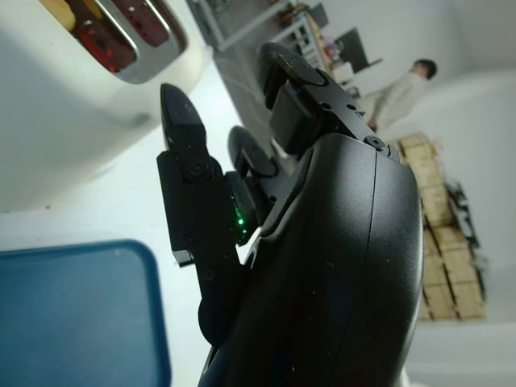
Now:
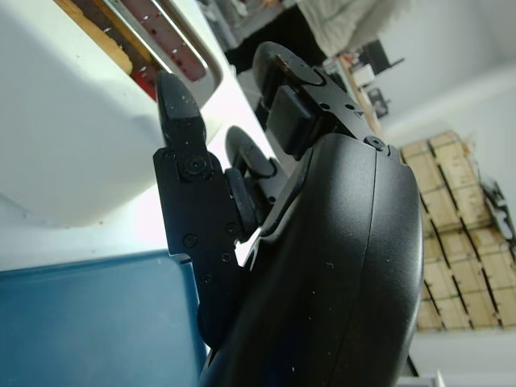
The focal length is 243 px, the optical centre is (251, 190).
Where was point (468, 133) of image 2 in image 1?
[436, 136]
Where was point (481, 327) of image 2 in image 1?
[441, 319]
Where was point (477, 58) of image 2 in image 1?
[450, 64]
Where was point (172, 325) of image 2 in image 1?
[129, 321]
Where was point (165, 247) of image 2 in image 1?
[126, 238]
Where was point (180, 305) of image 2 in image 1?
[140, 299]
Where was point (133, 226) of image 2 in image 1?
[87, 213]
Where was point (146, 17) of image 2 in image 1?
out of view
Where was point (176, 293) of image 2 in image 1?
[135, 286]
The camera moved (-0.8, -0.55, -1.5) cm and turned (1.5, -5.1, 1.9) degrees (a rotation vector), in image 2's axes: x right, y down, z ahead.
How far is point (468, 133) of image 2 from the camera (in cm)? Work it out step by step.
Same point in image 1: (436, 136)
Lens distortion: small
With the camera's turn undone = (436, 136) rotated by (-1.5, 5.1, -1.9) degrees = (469, 132)
Disparity in x = 469 − 468 = 1 px, too small to triangulate
Depth ≈ 242.0 cm
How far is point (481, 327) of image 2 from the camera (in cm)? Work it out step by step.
Same point in image 1: (441, 319)
Lens distortion: too large to triangulate
Depth ≈ 236.5 cm
